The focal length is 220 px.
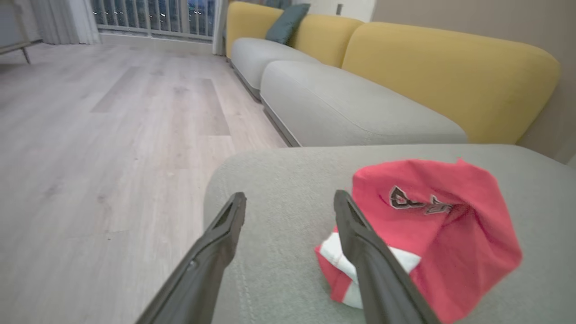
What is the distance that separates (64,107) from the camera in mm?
1268

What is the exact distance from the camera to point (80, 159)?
35.81 inches

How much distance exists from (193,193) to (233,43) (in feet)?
7.199

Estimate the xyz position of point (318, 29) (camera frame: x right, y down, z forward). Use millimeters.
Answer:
(276, -1176, 1973)

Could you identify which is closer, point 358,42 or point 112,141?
point 112,141

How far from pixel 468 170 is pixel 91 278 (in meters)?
0.780

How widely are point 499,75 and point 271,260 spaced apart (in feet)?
3.522

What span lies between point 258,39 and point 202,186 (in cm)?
205.3

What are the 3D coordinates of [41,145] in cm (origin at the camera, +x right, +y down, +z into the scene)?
(-108.5, -7.7, 94.8)

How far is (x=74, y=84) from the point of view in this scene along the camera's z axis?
158.5 centimetres

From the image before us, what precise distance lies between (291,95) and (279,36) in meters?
1.565

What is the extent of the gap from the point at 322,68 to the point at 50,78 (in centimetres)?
201.4

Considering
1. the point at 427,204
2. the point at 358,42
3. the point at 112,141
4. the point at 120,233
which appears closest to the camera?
the point at 427,204

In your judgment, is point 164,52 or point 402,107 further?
point 164,52

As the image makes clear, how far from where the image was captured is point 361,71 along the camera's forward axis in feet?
4.982

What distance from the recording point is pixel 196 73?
2.317 metres

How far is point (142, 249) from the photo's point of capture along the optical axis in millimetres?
625

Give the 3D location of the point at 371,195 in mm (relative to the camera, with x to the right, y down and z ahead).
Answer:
(90, 36, 244)

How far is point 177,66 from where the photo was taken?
2.435 m

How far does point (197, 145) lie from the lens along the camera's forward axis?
3.724 ft

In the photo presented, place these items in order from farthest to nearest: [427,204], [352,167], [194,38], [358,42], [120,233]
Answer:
[194,38] > [358,42] > [120,233] > [352,167] > [427,204]

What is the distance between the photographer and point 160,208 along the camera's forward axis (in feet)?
2.491
